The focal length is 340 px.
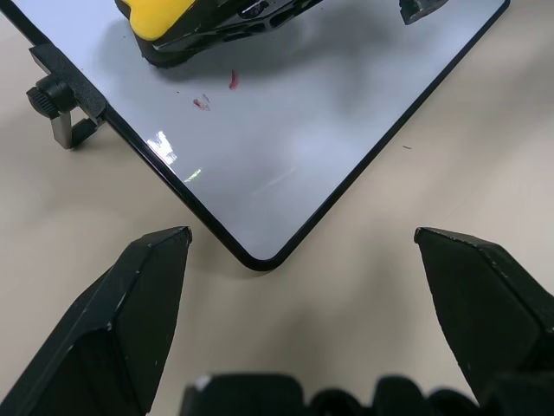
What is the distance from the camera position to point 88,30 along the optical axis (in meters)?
0.13

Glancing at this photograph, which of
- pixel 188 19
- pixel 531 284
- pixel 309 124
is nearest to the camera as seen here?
pixel 531 284

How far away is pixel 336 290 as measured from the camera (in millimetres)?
140

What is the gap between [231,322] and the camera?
0.13 meters

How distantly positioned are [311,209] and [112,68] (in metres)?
0.10

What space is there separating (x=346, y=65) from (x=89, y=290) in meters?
0.15

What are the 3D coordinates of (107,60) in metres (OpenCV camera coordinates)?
(-0.064, -0.056, 0.128)

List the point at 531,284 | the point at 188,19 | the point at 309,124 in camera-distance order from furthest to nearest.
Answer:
the point at 309,124
the point at 188,19
the point at 531,284

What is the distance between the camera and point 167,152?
0.426 ft

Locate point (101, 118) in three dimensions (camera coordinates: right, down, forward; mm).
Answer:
(-63, -33, 122)

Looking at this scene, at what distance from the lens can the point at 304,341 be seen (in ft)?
0.43

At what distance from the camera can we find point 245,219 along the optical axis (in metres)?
0.14

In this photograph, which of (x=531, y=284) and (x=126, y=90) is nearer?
(x=531, y=284)

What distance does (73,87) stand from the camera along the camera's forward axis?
0.380ft

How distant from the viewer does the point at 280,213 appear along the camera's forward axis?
141mm

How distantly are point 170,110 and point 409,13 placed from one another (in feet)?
0.33

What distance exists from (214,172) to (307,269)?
55mm

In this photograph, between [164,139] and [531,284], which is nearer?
[531,284]

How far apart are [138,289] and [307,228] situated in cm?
8.8

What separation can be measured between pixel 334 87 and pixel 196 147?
0.07 meters

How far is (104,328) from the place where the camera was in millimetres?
57

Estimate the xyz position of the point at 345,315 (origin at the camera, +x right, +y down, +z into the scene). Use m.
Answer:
(0.027, 0.042, 0.135)
